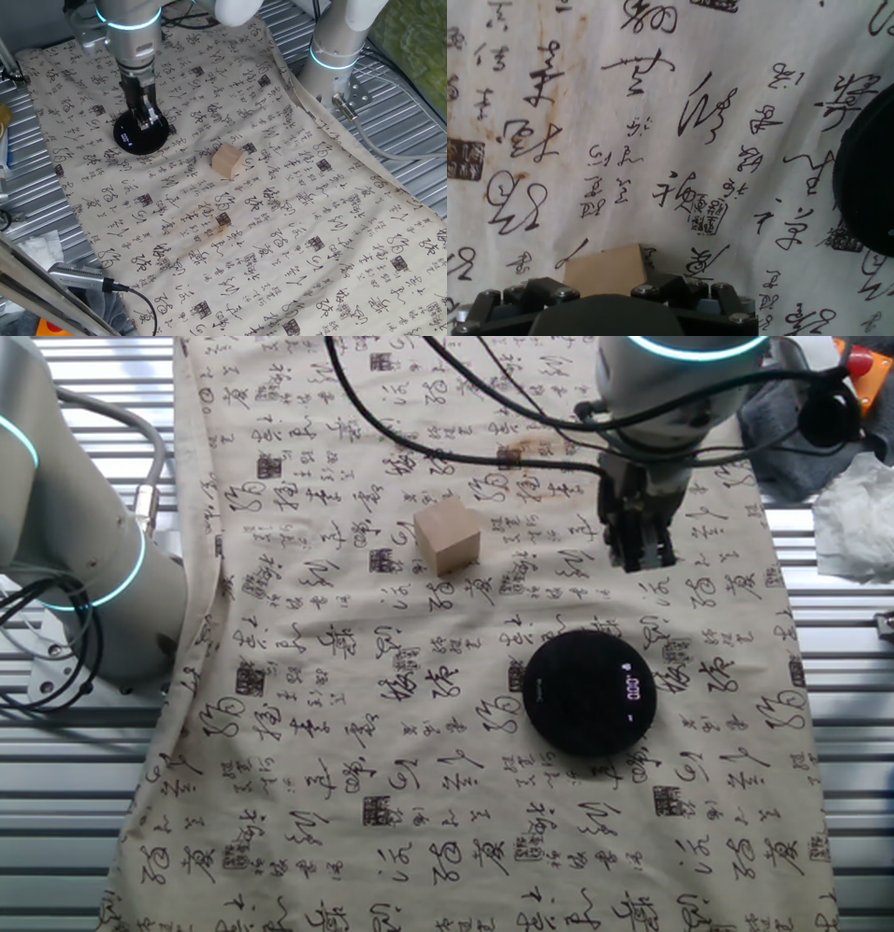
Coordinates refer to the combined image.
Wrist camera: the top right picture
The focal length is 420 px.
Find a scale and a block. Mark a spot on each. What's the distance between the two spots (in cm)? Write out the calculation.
Scale: pixel (872, 187), depth ≈ 28.0 cm
Block: pixel (609, 272), depth ≈ 29.3 cm
Offset in the image plane ≈ 18.5 cm
Depth offset = 29.3 − 28.0 = 1.3 cm
Distance = √(offset in the image plane² + depth offset²) = √(18.5² + 1.3²) = 18.5 cm
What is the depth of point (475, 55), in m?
0.256
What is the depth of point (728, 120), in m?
0.276
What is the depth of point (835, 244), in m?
0.321
